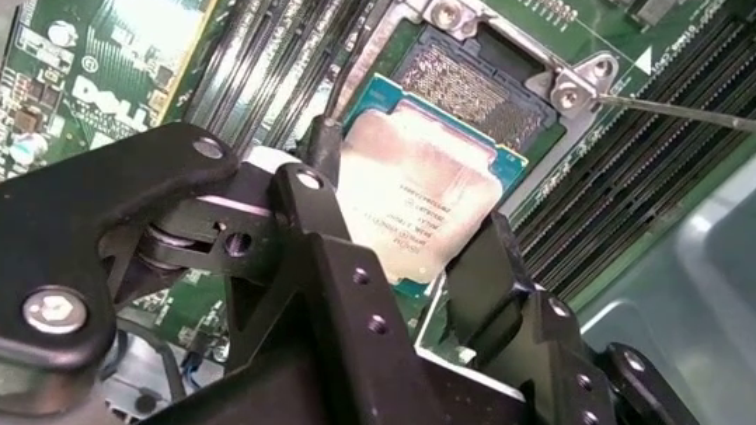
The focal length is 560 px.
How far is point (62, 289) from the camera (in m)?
0.06
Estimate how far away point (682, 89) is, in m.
0.17
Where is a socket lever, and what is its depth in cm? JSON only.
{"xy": [700, 112], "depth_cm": 13.4}
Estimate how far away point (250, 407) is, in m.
0.07
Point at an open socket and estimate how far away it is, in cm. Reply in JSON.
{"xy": [476, 87], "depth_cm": 17.5}
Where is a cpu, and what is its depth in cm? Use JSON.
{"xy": [410, 198], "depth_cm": 14.2}
